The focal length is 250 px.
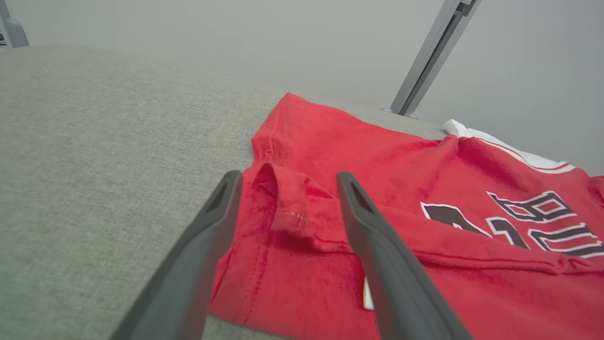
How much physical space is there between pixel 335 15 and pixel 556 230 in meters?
0.498

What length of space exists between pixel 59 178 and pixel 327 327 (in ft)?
0.582

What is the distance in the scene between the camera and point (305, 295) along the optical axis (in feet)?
0.404

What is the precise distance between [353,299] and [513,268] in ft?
0.352

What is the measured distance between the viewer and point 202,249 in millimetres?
70

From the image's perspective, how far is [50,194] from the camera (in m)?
0.140

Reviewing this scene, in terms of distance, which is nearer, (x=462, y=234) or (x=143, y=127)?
(x=462, y=234)

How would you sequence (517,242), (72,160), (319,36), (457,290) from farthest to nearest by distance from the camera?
(319,36), (517,242), (72,160), (457,290)

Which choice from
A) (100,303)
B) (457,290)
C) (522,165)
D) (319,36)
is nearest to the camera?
(100,303)

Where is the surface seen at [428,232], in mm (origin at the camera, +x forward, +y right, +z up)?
(150, 75, -37)

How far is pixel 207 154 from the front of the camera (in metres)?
0.190

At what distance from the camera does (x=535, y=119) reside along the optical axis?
1.990ft

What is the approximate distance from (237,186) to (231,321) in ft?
0.214

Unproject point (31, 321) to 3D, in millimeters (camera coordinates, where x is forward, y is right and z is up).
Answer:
(98, -113, -64)

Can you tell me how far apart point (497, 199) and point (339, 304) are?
18.8 cm

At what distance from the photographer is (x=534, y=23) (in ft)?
1.566

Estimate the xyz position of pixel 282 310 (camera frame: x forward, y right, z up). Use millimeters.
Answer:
(118, -9, -65)

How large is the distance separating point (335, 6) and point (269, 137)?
440 millimetres

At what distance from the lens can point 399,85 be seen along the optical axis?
0.589m

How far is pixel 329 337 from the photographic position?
0.380 ft

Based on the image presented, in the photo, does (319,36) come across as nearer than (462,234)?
No

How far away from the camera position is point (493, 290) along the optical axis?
0.147 meters

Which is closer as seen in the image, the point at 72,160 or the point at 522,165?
the point at 72,160
